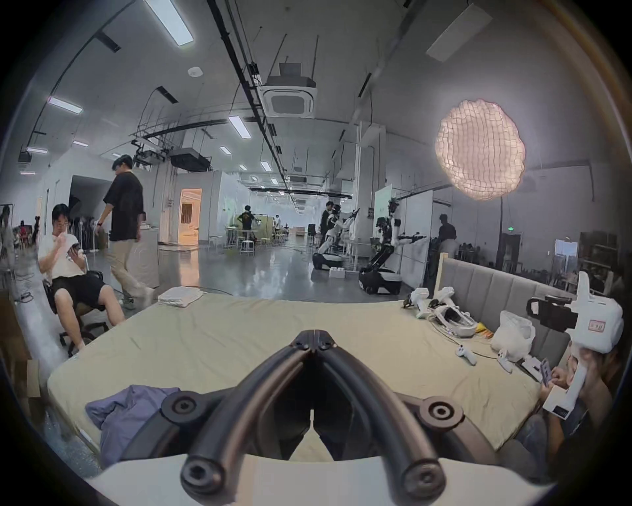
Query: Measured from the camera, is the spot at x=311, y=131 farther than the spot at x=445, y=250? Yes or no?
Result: Yes
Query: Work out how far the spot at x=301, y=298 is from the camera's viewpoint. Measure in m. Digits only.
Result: 2.54
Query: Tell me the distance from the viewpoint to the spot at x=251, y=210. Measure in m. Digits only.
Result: 6.96
